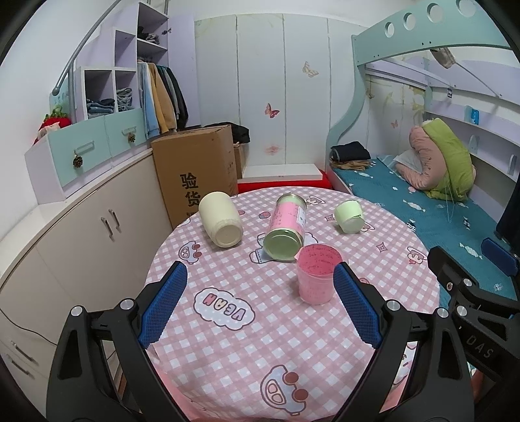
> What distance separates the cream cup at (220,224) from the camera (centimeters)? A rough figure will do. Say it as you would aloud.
thirty-four centimetres
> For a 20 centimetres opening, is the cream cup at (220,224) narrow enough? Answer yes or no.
yes
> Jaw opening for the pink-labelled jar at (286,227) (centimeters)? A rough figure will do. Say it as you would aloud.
six centimetres
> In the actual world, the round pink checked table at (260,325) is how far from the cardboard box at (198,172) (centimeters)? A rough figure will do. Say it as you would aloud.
one hundred centimetres
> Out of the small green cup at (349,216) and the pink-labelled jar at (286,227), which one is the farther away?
the small green cup
